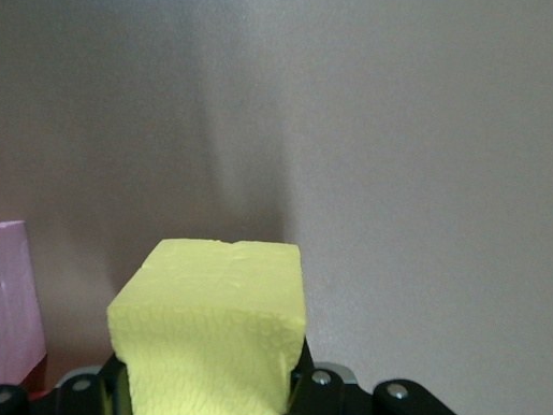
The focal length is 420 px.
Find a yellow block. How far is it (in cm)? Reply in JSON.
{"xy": [206, 325], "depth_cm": 11.8}
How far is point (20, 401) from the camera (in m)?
0.104
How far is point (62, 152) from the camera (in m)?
0.184
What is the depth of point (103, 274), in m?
0.190
